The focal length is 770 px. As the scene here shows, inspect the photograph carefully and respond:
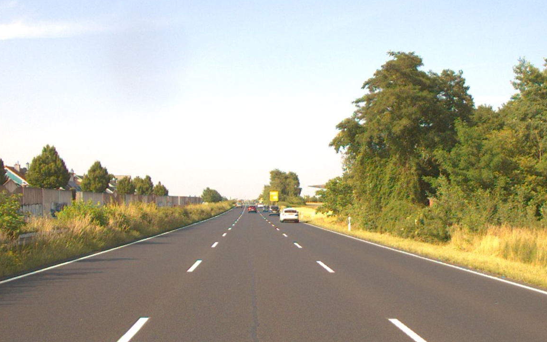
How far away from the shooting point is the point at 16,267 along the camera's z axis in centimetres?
1802

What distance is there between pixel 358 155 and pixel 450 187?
32.3 ft

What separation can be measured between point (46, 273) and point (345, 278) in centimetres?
689

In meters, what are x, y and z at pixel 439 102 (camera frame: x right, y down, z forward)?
(11.57, -4.53, 54.01)

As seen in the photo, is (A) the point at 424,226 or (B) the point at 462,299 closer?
(B) the point at 462,299

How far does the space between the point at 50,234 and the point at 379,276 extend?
10834 millimetres

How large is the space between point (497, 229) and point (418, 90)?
58.0 ft

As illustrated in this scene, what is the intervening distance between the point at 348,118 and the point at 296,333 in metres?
45.2

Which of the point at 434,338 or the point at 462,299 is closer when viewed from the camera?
the point at 434,338

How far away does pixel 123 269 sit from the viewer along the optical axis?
19110 mm

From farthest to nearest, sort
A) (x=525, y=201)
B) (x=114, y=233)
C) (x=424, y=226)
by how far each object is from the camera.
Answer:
(x=525, y=201) → (x=424, y=226) → (x=114, y=233)

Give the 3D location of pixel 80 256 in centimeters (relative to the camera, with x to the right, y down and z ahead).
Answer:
(-619, 260, 2454)

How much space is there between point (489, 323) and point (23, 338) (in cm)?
608

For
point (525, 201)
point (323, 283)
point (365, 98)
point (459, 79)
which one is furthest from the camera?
point (459, 79)

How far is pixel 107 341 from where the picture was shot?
884 cm

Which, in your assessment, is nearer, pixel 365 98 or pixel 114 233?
pixel 114 233

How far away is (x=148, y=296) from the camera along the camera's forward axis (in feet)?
43.5

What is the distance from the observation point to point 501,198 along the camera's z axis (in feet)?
135

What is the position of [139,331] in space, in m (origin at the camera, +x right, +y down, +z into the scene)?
(-1.66, 1.91, 9.50)

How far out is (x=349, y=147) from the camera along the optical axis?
5554 cm

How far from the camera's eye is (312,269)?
19469 mm

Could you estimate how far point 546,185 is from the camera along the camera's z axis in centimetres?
4773

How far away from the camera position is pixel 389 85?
53087 millimetres
